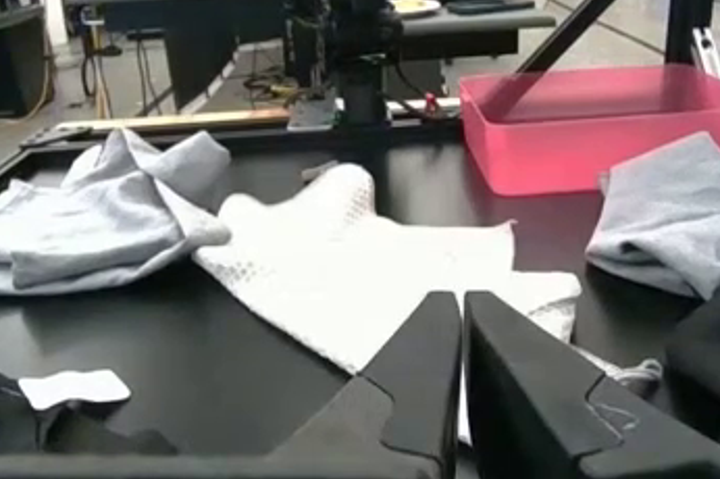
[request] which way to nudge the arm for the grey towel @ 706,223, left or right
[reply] right
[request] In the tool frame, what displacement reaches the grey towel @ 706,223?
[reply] 20.2 cm right, 11.9 cm down and 33.7 cm forward
